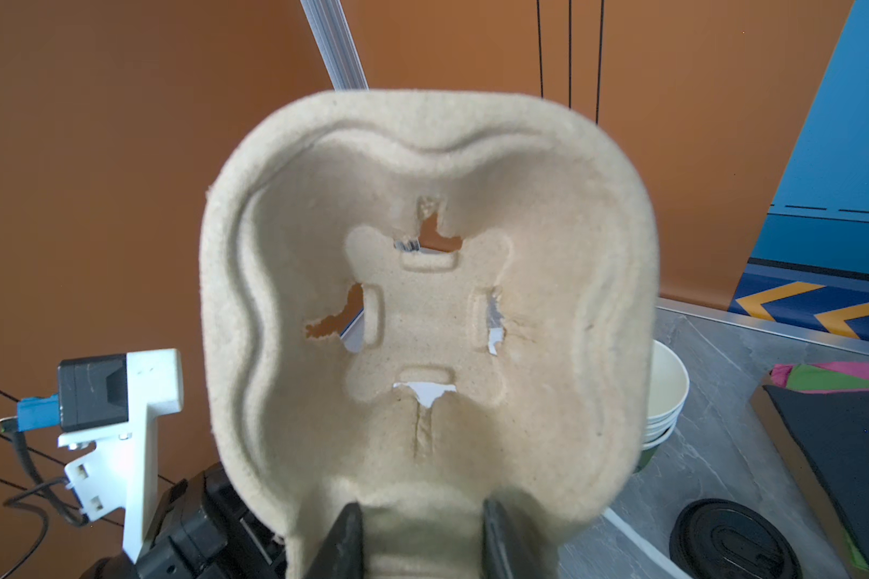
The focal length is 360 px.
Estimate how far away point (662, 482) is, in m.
0.415
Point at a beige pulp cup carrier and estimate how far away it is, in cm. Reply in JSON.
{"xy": [426, 314], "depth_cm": 12.5}
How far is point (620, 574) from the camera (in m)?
0.374
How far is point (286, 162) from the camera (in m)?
0.082
